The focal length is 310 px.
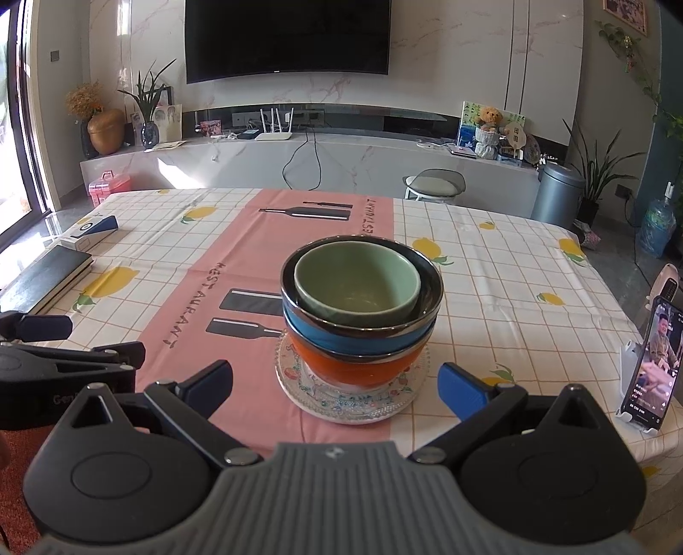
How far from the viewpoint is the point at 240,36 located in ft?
4.379

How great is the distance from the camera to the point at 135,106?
5.549 ft

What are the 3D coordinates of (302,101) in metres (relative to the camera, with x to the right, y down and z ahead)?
(-0.195, -1.094, 1.648)

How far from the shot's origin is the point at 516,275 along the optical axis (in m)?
0.456

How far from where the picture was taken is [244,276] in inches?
16.97

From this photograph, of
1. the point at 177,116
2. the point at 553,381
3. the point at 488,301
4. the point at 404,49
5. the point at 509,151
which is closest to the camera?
the point at 553,381

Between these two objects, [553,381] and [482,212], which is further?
[482,212]

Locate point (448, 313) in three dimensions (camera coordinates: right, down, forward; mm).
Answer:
(140, 31, 383)

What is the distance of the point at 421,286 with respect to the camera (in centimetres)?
24.5

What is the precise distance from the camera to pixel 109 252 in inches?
18.99

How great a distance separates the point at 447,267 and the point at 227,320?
32.1 cm

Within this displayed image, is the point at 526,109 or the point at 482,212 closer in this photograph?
the point at 482,212

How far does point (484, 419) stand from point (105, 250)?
25.46 inches

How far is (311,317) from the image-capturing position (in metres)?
0.212

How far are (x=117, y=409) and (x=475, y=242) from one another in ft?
1.879

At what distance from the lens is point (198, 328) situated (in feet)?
1.143

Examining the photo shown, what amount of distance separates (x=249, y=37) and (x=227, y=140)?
0.646 m
